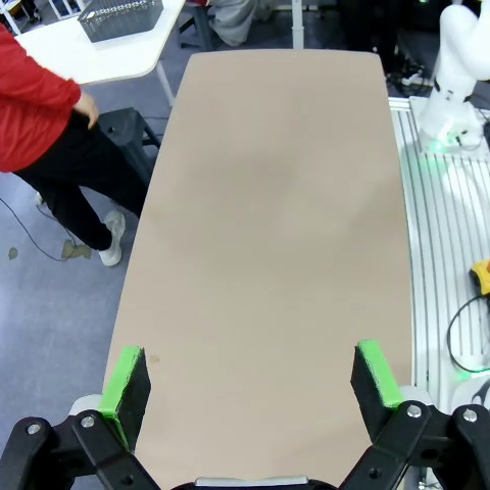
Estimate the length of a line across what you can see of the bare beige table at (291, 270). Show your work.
True span ≈ 60.0 cm
Opposite edges: (128, 270), (409, 270)
Span in the image = 409 − 128 = 281 px
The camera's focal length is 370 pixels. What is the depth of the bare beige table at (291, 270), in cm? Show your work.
Depth = focal length × true span / span in the image = 370 × 60.0 / 281 = 79.0 cm
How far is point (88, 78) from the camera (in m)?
1.126
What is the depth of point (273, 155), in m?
0.868
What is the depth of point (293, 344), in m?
0.680
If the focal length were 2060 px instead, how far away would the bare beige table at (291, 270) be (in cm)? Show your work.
Depth = focal length × true span / span in the image = 2060 × 60.0 / 281 = 439.9 cm
